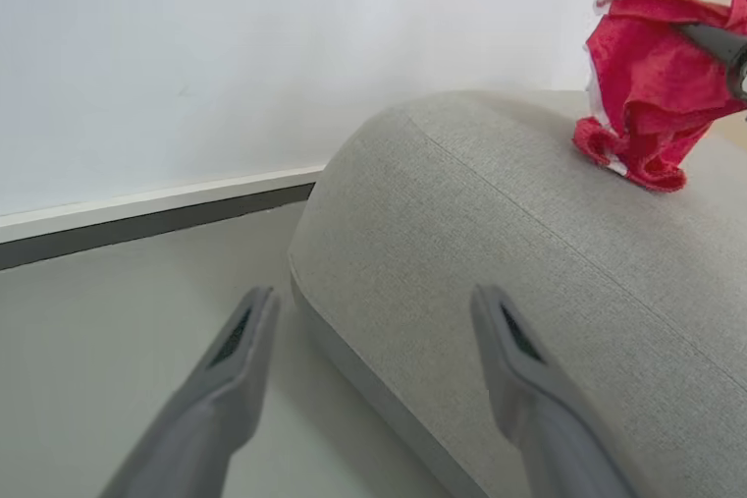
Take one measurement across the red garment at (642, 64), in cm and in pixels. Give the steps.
True size ≈ 11.4 cm
Edge pixels: (588, 49), (727, 89)
Apparent size = √((727 − 588)² + (89 − 49)²) = 145 px
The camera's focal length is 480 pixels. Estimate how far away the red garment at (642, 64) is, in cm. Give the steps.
Depth = focal length × true size ÷ apparent size = 480 × 11.4 ÷ 145 = 37.7 cm
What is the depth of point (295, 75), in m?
0.654
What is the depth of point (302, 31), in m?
0.611
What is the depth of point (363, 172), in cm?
46.0
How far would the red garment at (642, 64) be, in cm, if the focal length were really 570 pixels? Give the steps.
Depth = focal length × true size ÷ apparent size = 570 × 11.4 ÷ 145 = 44.8 cm
